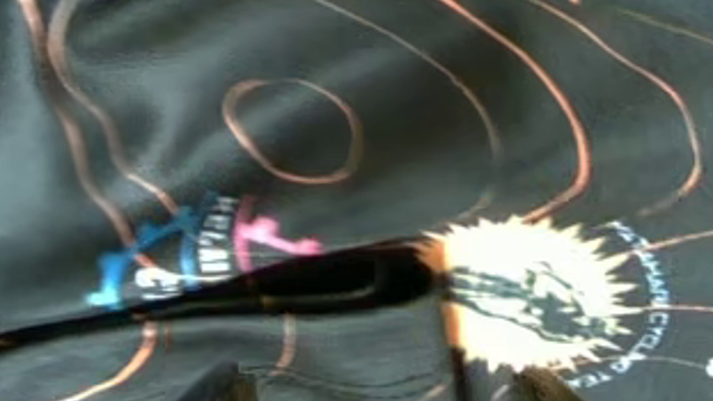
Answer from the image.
Relative to the camera, the spot at (461, 10) sits at a depth of 0.113 m.
From where the picture was taken, the spot at (214, 374) is about 0.089 m away.
Seen from the camera, the spot at (33, 129) lies at a depth of 0.124 m.
The spot at (118, 232) has a depth from the camera of 0.128 m.
The spot at (601, 40) has a depth from the camera of 0.112 m.
The estimated depth of the spot at (709, 308) from the camera is 0.127 m.
As far as I can tell, the spot at (315, 163) is 0.120 m from the camera.
